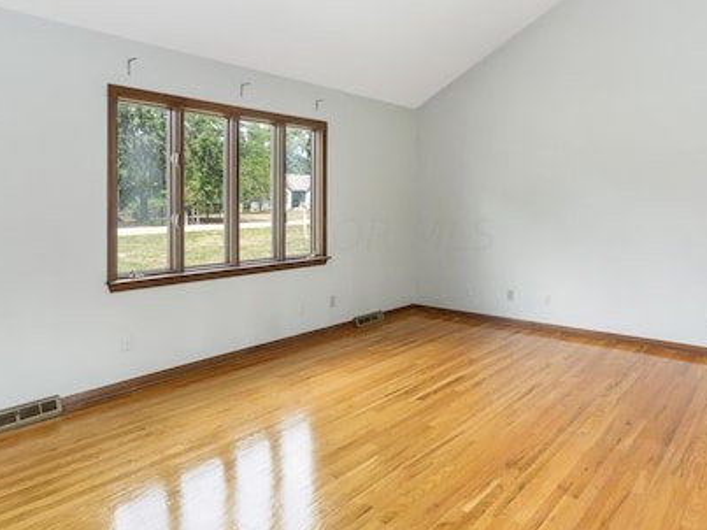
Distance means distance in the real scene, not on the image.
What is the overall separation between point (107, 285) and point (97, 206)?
0.56m

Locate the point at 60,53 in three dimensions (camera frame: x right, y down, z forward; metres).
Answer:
(-1.89, -1.38, 3.56)

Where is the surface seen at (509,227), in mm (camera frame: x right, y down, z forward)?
(1744, -425, 5921)

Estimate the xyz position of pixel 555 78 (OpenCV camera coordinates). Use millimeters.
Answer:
(2106, -1946, 5430)

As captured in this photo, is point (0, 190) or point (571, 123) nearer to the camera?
point (0, 190)

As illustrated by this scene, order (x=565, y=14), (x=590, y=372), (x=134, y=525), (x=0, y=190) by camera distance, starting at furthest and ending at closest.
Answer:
(x=565, y=14) → (x=590, y=372) → (x=0, y=190) → (x=134, y=525)

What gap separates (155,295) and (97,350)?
1.78ft

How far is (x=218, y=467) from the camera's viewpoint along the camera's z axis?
9.57 feet

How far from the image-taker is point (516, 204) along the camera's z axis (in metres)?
5.84

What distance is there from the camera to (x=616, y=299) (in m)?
5.21

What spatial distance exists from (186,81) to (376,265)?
296 centimetres

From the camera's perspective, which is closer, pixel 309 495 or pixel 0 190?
pixel 309 495

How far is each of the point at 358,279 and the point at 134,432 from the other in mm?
3156

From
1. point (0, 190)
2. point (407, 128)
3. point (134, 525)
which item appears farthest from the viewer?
point (407, 128)

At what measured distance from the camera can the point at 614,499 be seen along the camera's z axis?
8.22ft

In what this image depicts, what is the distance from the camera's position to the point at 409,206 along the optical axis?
6.70 metres

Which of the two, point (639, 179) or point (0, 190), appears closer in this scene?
point (0, 190)

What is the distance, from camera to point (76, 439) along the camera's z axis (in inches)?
130

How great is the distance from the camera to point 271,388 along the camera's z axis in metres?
4.13

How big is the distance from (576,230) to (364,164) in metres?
2.37

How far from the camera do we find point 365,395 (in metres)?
3.93

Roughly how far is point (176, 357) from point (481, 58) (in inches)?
174

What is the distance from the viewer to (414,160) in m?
6.69
